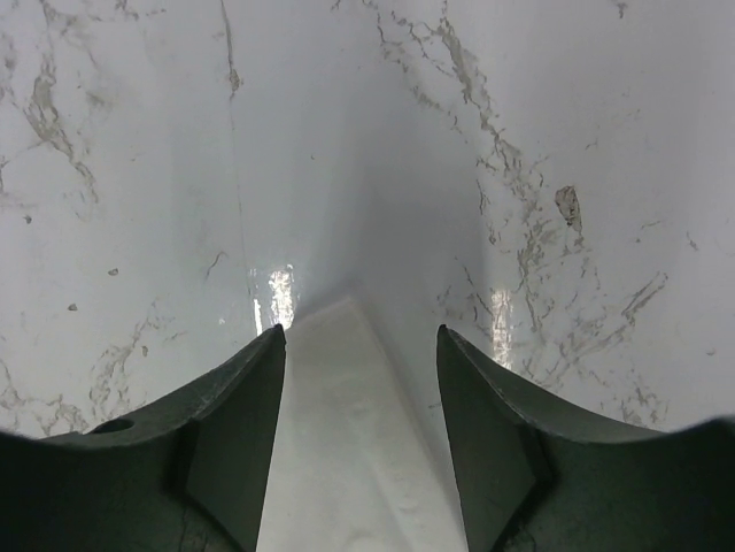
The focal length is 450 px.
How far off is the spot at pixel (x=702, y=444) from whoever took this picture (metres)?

0.038 m

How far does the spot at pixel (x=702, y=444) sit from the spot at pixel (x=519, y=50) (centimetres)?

13.8 cm

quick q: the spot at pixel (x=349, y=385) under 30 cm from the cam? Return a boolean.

True

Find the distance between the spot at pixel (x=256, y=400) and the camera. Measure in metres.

0.112 m

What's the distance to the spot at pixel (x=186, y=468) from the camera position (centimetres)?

6.9 cm

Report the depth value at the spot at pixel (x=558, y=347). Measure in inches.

6.0 in

